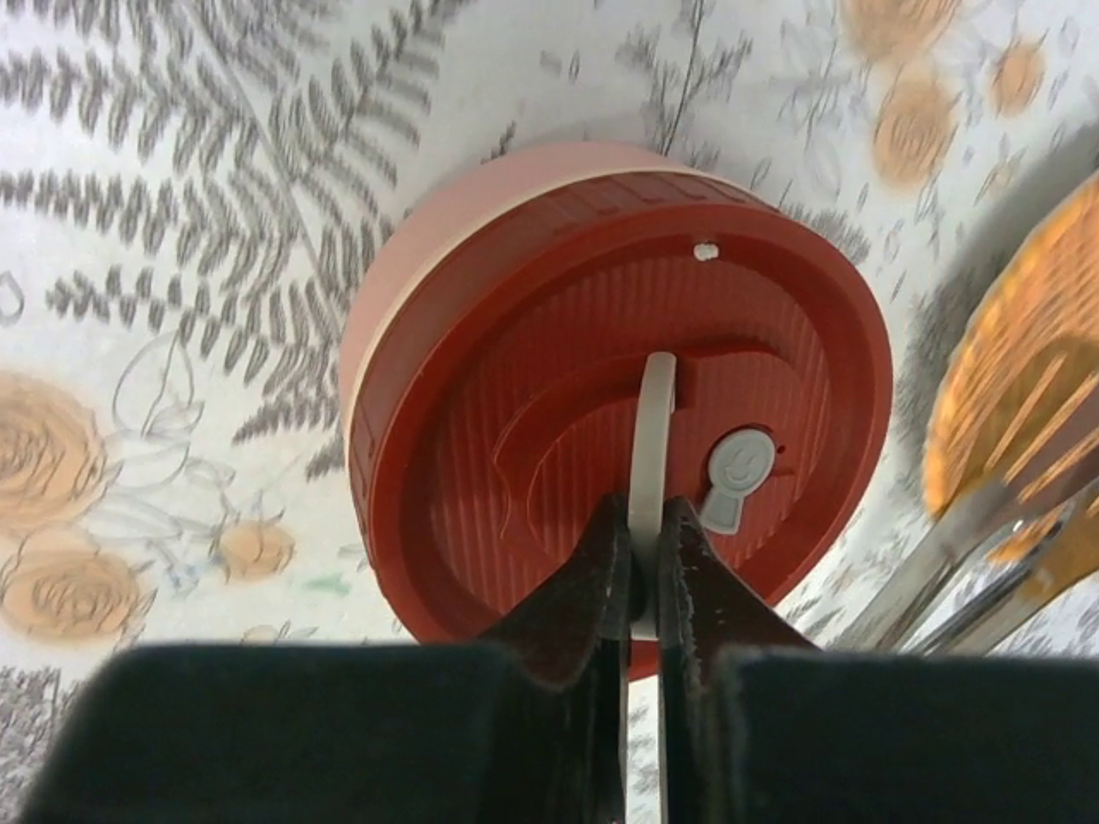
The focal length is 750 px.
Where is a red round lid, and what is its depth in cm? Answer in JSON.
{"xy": [639, 265], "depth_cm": 13.2}
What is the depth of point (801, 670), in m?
0.033
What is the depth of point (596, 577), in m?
0.100
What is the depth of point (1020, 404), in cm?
25.0
